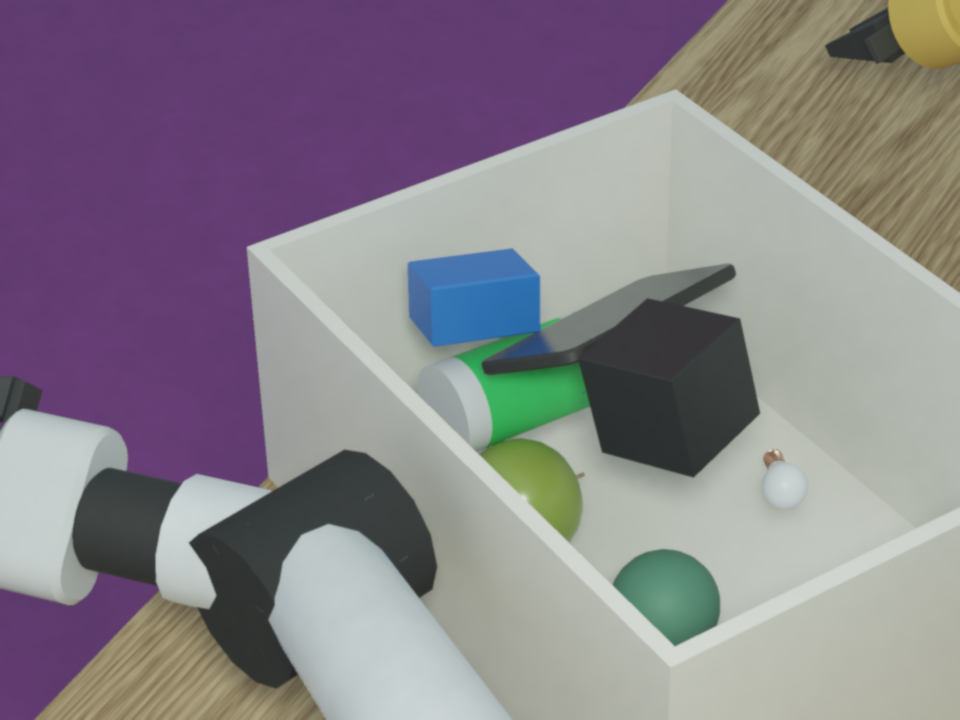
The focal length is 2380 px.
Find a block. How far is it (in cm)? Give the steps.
Location: (670, 386)
Opposite edges: (650, 299), (688, 476)
Size in pixels = sqrt((688 - 650)**2 + (476 - 299)**2) = 181 px
True size ~ 10.2 cm
Distance from the camera = focal length * true size / size in pixels = 2380 * 10.2 / 181 = 134.1 cm
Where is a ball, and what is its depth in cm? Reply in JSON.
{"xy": [671, 593], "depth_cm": 127.5}
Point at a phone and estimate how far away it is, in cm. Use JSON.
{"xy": [602, 319], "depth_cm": 132.6}
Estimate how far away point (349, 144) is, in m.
3.442
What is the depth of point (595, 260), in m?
1.495
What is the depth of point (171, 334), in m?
3.088
